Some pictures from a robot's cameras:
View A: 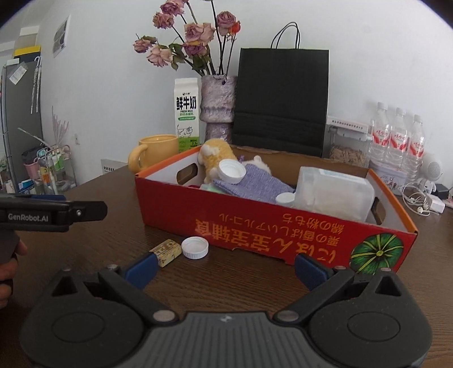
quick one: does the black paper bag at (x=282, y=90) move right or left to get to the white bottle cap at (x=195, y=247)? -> left
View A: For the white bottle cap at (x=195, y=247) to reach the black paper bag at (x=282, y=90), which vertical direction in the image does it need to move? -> up
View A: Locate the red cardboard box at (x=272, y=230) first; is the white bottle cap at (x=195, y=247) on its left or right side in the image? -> left
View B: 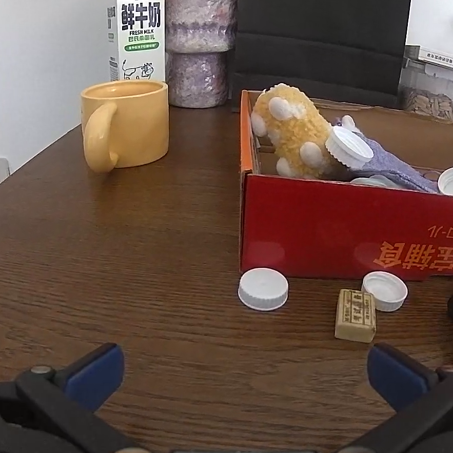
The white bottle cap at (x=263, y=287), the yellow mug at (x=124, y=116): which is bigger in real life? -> the yellow mug
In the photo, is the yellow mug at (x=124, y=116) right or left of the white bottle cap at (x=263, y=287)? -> left
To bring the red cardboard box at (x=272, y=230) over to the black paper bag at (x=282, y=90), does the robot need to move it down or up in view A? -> up
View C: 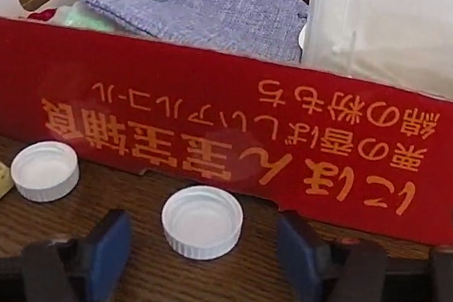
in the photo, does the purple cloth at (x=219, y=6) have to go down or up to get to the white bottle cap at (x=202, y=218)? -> down
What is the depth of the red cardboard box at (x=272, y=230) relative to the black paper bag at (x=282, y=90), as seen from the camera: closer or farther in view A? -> closer
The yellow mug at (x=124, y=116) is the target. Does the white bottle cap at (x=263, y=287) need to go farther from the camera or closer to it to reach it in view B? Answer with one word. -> farther
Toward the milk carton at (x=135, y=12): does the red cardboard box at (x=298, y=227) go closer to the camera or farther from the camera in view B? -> farther
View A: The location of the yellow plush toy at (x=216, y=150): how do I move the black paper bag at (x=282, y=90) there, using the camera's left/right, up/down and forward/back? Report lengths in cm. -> 16.2 centimeters to the left, 20.7 centimeters down, 13.5 centimeters back
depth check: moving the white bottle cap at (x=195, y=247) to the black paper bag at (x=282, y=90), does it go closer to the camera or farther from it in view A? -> farther
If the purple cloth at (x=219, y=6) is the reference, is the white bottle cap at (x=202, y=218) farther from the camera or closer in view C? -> closer
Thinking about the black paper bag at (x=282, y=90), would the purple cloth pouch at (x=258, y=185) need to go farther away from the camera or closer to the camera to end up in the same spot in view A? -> farther
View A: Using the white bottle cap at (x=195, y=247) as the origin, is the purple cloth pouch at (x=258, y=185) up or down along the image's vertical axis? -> up
